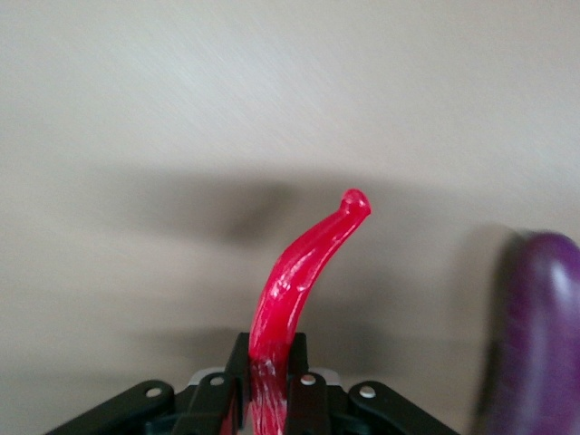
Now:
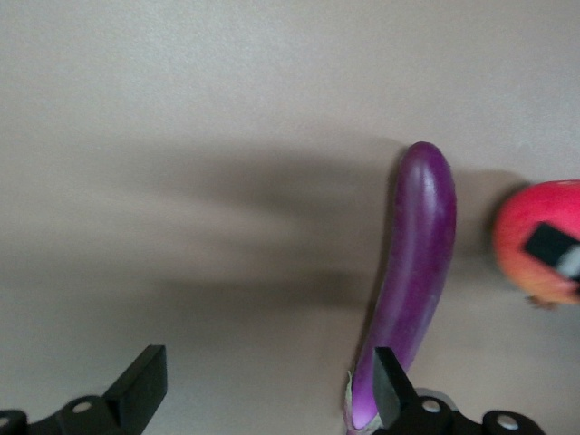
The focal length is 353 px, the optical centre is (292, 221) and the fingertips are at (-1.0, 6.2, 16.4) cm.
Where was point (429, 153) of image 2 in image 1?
[562, 250]
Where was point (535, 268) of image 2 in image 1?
out of view
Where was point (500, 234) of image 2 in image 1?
out of view
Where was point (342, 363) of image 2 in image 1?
out of view
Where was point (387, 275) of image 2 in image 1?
[498, 410]
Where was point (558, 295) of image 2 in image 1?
out of view
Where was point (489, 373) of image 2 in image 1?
out of view
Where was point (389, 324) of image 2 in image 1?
out of view
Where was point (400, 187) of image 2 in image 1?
[517, 292]
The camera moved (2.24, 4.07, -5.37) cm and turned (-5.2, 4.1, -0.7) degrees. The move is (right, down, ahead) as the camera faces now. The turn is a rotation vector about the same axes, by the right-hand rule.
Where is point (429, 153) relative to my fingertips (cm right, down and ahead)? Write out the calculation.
In image 1: (562, 250)
Lens distortion: small
Corrected for the turn = (562, 250) rotated by (5.2, -4.1, 0.7) degrees = (523, 220)
Parallax in x = 523 - 429 = 94 px
Pixels from centre = 523 - 292 = 231 px
Depth = (focal length * move right - pixels from centre * move ahead) / parallax = (353 * 2.24 - 231 * (-5.37)) / 94 = (790.72 - (-1240.47)) / 94 = 2031.19 / 94 = 21.6 cm
Right of the camera = (x - centre x) * depth / focal length = (429 - 292) * 21.6 / 353 = 8.4 cm
Down from the camera = (y - centre y) * depth / focal length = (153 - 221) * 21.6 / 353 = -4.2 cm
Offset = (right, down, depth) - fingertips = (8.4, -4.2, 21.6) - (-1.0, 6.2, 16.4) = (9.4, -10.4, 5.2) cm
Between the fingers? no
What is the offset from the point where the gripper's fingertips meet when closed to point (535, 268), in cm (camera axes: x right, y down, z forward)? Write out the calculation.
In image 1: out of view, so can't triangulate
Estimated depth ≈ 21.8 cm
Right of the camera ≈ 15.2 cm
Down from the camera ≈ 3.0 cm
Offset = (right, down, depth) - fingertips = (15.2, 3.0, 21.8) - (-1.0, 6.2, 16.4) = (16.2, -3.2, 5.4) cm
Between the fingers? no
